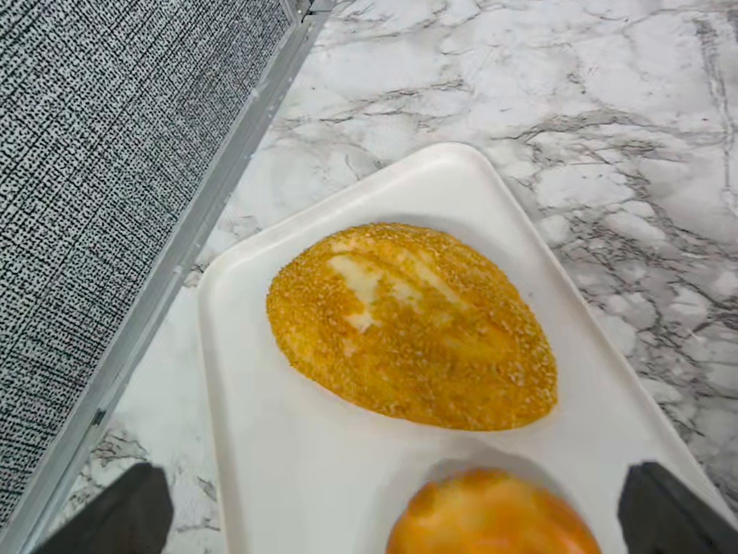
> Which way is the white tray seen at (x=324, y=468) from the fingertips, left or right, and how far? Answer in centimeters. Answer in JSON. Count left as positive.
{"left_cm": 3.3}
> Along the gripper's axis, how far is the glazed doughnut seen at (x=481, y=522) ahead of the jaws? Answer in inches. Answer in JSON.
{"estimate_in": 2.6}
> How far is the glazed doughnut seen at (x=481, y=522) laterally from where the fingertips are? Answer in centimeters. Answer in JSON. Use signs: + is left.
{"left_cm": -4.1}
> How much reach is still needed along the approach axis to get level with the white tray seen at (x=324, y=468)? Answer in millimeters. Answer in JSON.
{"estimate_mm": 110}
